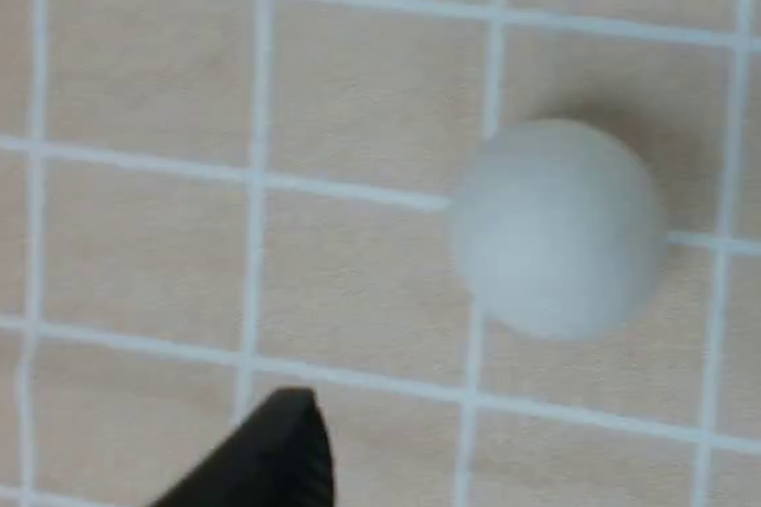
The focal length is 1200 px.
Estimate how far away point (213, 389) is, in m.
0.252
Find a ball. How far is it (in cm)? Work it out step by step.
Pixel: (560, 241)
Endpoints: (558, 120), (558, 339)
Size in pixels = 339 - 120 = 219 px
Actual size: about 4.4 cm
Depth = focal length * actual size / size in pixels = 1200 * 4.4 / 219 = 24.1 cm
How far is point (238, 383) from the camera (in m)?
0.251
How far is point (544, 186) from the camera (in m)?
0.235
